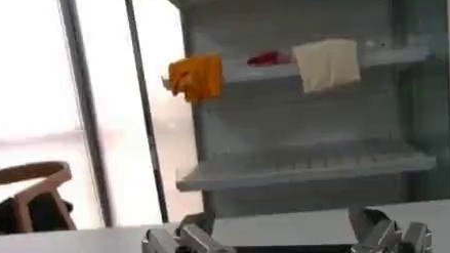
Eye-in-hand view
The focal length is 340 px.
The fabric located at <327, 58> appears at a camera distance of 110.3 cm.
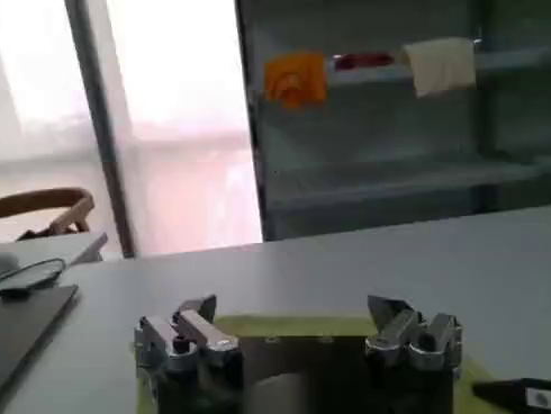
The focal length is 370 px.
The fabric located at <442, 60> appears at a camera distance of 110.5 cm.
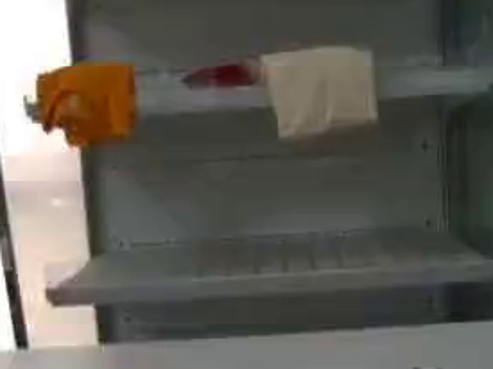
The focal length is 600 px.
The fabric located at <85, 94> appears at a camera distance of 109.9 cm.
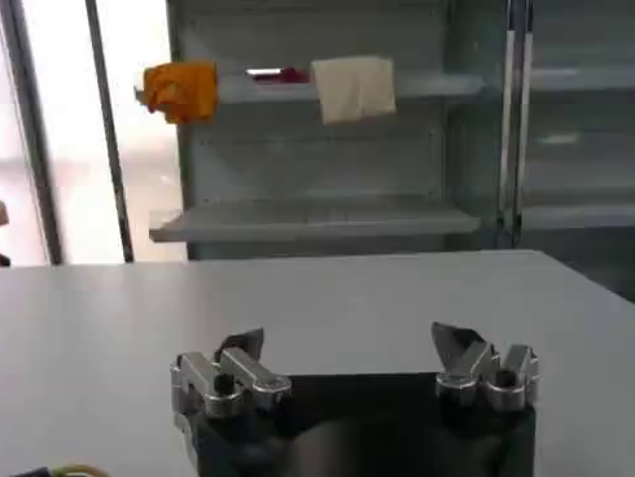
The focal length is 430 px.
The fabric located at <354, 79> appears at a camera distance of 107.8 cm.
